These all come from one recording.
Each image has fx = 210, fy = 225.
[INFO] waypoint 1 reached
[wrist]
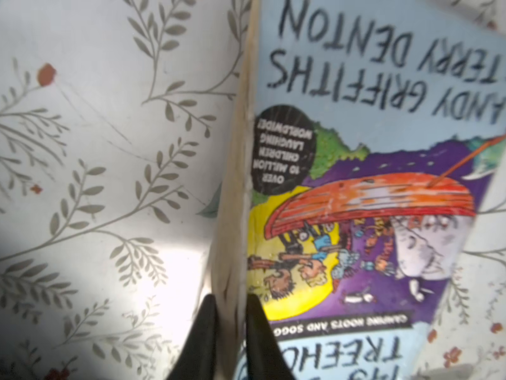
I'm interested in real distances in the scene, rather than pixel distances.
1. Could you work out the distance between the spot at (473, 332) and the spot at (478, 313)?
0.015 m
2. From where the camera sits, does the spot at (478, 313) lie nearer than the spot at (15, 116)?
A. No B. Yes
A
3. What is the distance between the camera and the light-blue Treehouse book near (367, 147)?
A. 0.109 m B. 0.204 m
A
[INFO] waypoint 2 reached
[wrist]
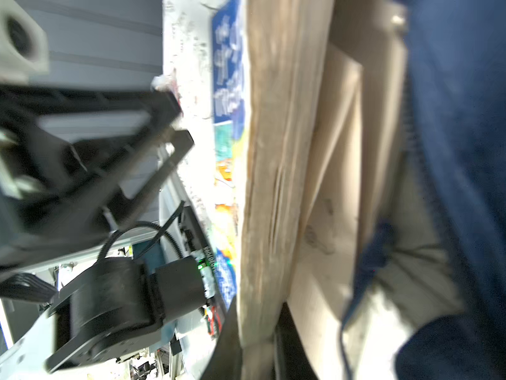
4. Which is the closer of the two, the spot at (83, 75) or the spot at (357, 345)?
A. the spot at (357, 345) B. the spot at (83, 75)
A
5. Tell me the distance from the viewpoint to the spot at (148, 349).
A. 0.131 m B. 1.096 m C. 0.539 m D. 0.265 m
D
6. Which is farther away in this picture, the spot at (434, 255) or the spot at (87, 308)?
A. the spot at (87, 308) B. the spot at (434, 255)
A
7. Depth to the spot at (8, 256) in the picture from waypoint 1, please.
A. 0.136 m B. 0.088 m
B
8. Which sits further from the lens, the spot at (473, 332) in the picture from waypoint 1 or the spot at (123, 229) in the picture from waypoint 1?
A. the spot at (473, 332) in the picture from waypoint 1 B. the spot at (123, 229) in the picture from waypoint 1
A
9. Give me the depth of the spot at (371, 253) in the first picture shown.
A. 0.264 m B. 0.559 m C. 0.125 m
C
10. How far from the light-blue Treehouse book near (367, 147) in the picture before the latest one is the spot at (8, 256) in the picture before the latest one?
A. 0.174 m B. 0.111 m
A
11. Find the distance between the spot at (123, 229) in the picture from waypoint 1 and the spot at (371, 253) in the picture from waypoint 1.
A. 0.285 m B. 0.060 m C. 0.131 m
C
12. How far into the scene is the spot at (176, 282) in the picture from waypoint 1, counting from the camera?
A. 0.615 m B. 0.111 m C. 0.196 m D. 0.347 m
B
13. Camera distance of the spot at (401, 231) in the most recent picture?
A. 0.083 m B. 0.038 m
A
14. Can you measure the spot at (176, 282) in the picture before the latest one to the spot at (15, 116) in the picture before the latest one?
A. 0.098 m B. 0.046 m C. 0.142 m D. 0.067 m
A
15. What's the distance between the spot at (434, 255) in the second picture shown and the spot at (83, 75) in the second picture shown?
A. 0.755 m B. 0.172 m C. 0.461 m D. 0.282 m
C
